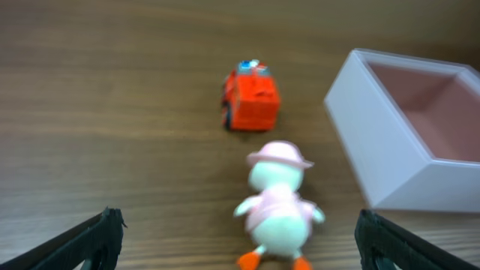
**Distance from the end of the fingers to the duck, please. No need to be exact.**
11cm

